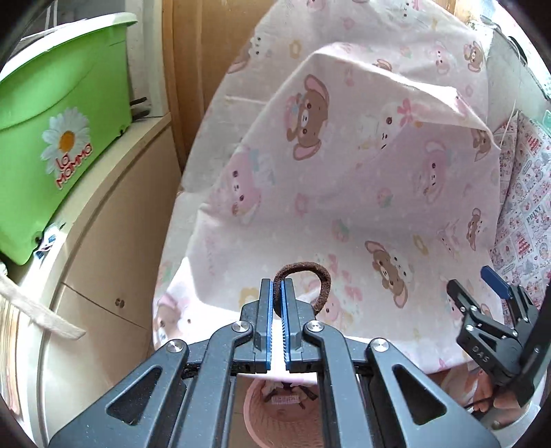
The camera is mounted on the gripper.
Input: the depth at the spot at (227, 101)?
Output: 23.9 centimetres, roughly.
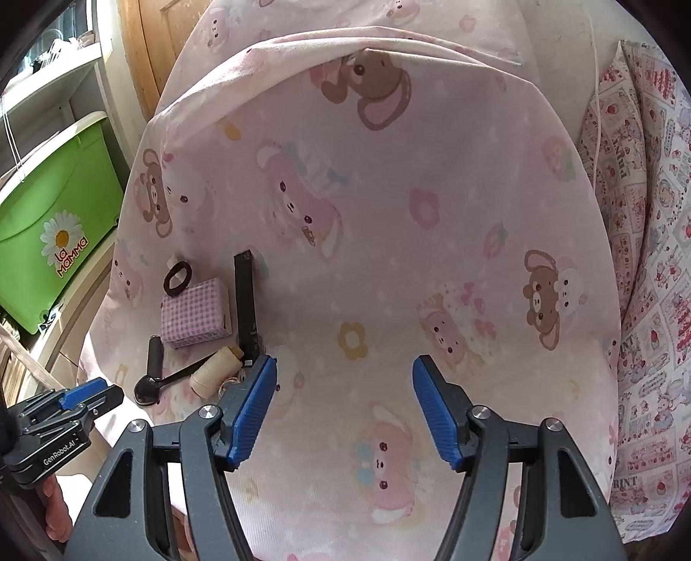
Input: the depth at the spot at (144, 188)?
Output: 20.8 centimetres, roughly.
